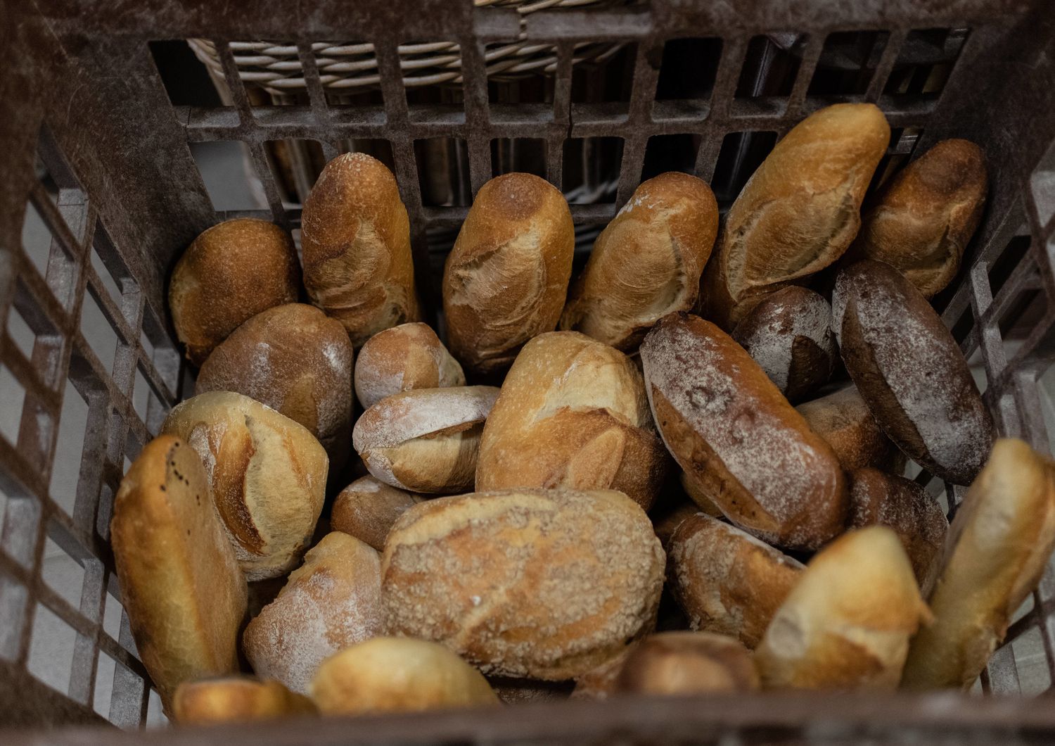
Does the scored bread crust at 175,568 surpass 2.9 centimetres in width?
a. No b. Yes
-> b
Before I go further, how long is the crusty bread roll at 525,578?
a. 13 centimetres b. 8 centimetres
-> a
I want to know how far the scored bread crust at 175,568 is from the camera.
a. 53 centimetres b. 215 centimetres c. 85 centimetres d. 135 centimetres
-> a
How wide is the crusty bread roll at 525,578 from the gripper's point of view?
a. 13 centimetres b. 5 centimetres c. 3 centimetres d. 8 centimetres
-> d
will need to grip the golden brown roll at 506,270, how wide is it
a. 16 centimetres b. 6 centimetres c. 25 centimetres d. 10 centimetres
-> b
